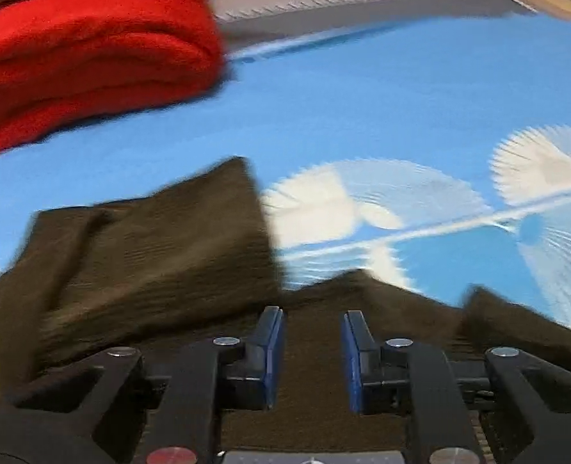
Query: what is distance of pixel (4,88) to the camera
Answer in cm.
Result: 71.3 cm.
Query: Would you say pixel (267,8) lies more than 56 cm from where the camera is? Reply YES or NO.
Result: YES.
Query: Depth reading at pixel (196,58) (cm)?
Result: 75.7 cm.
